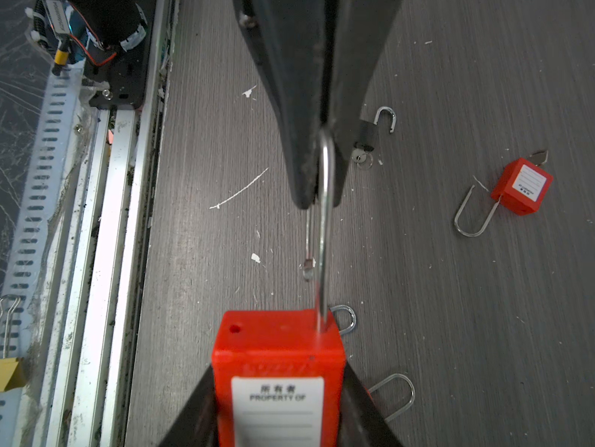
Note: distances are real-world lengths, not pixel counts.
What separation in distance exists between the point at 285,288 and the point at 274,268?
2.3cm

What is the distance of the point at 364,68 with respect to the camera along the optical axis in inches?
2.61

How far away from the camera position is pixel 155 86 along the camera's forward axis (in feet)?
0.991

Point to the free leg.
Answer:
(308, 247)

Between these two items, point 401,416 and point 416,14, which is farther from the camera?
point 416,14

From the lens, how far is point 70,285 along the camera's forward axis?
0.244 m

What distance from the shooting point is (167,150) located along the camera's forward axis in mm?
287

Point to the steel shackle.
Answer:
[325,231]

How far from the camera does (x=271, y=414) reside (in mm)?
76

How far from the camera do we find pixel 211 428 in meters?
0.064

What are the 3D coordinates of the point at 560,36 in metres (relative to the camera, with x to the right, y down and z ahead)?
(0.347, -0.232, 0.367)

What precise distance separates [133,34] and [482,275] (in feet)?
1.556

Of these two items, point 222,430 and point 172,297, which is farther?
point 172,297

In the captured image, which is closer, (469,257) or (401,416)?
(401,416)

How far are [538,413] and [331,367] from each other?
322 millimetres

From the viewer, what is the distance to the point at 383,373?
257mm

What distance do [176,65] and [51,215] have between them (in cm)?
22.0

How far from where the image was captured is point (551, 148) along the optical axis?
1.082 ft

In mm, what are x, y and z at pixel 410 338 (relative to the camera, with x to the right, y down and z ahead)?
(113, 109, 266)
